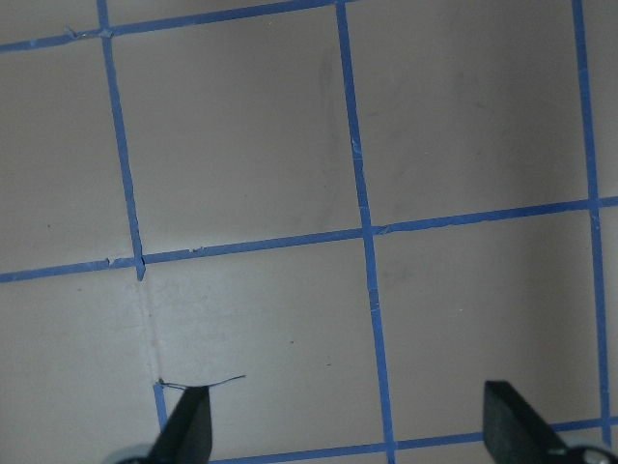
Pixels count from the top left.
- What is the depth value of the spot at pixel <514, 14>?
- The spot at pixel <514, 14> sits about 45 centimeters away.
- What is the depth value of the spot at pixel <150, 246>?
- The spot at pixel <150, 246> sits about 48 centimeters away.
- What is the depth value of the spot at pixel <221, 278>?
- The spot at pixel <221, 278> sits about 48 centimeters away.
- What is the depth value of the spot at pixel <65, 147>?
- The spot at pixel <65, 147> sits about 47 centimeters away.
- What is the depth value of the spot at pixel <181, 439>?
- The spot at pixel <181, 439> sits about 11 centimeters away.
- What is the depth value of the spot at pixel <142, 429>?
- The spot at pixel <142, 429> sits about 50 centimeters away.
